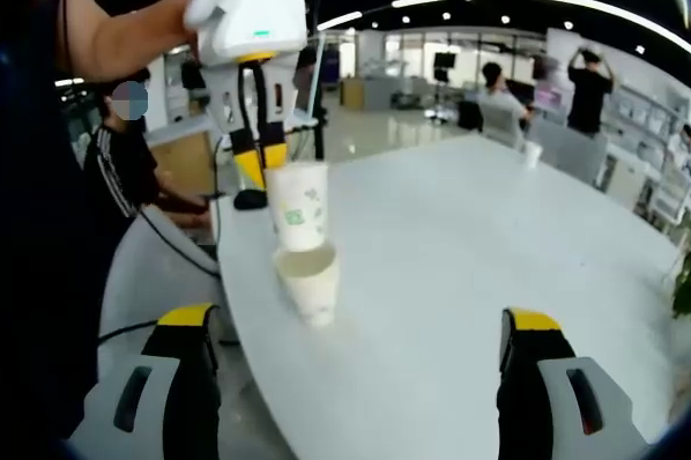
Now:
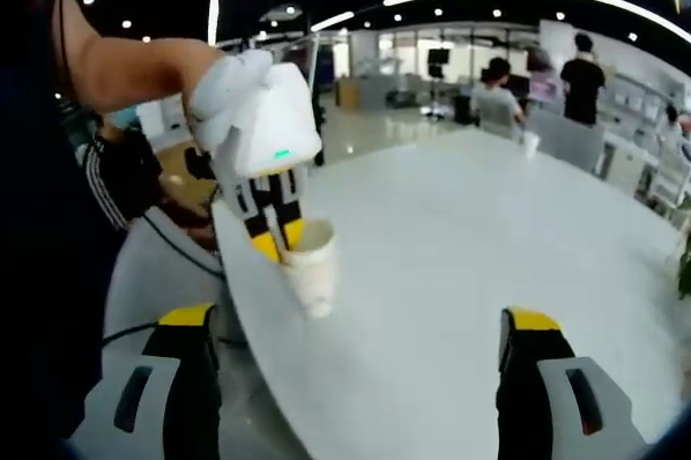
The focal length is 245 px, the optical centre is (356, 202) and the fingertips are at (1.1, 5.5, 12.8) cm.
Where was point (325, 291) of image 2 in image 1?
[327, 301]
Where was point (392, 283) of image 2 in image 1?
[391, 291]
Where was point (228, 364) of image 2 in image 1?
[225, 365]
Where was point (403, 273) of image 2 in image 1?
[402, 281]
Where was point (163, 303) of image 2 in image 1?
[160, 303]
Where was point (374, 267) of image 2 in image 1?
[374, 274]
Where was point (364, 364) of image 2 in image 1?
[361, 371]
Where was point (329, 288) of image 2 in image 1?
[328, 296]
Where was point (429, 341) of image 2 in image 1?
[427, 349]
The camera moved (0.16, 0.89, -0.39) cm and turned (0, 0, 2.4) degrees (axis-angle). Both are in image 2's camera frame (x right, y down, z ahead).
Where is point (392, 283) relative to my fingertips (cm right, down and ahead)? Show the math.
Match in image 1: (391, 291)
Lens distortion: small
With the camera's turn undone = (391, 291) rotated by (0, 0, -2.4) degrees = (395, 289)
Shift in y = 289 - 283 = 6 px, too small to triangulate
Estimated depth ≈ 35.2 cm
Right of the camera ≈ 5.4 cm
Down from the camera ≈ 12.2 cm
Offset = (right, down, depth) - fingertips = (5.4, 12.2, 35.2) - (1.1, 5.5, 12.8) = (4.3, 6.7, 22.4) cm
Would the fingertips close on that exact spot? no
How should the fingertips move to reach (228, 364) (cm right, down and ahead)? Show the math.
Match in image 1: (225, 365)
Lens distortion: too large to triangulate
Estimated depth ≈ 22.8 cm
Right of the camera ≈ -16.2 cm
Down from the camera ≈ 20.5 cm
Offset = (right, down, depth) - fingertips = (-16.2, 20.5, 22.8) - (1.1, 5.5, 12.8) = (-17.3, 15.0, 10.0) cm
Would the fingertips close on that exact spot? no
